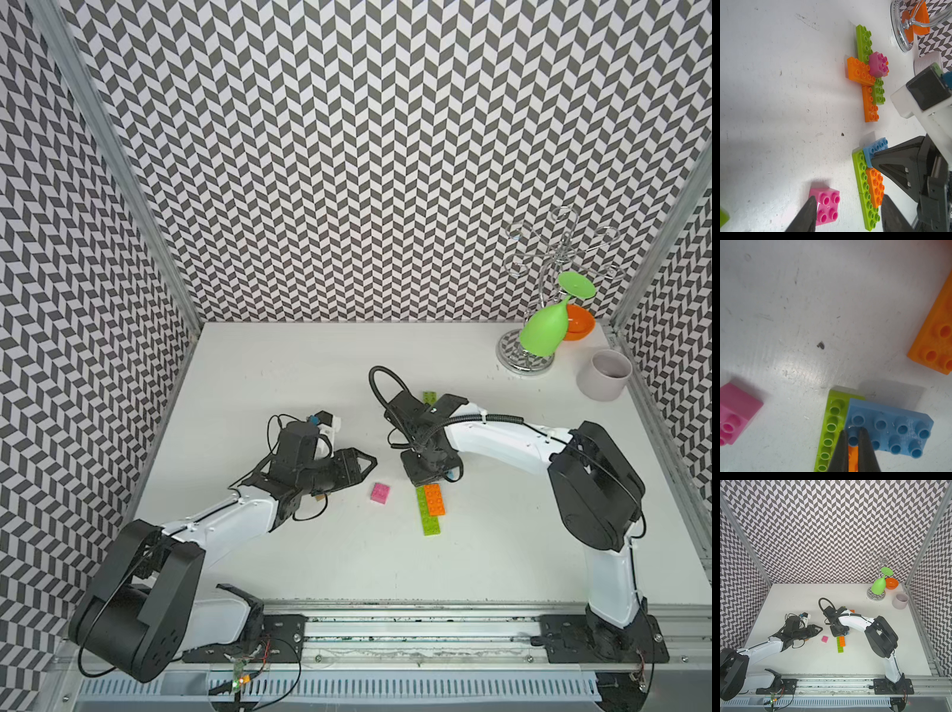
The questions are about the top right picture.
Tell me the horizontal and vertical moves to align the end effector with the pink brick at pixel <827, 206>.

Shift 15 mm to the left and 61 mm down.

Report the distance the pink brick at pixel <827, 206> lies ahead of the fingertips along the gripper's heading.

31 mm in the pointing direction.

